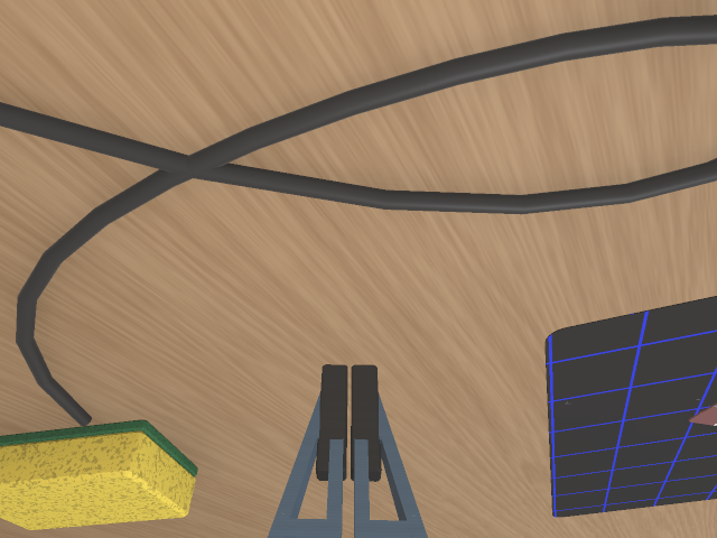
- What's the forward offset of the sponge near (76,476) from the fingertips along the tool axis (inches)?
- Roughly 0.6 in.
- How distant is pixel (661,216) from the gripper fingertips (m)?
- Roughly 0.121 m.
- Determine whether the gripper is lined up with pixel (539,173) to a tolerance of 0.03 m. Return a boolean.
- False
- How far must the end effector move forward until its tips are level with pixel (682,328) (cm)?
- Roughly 5.3 cm.
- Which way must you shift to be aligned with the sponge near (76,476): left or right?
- Left.
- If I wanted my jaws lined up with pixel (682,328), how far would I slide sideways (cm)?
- 14.9 cm right.
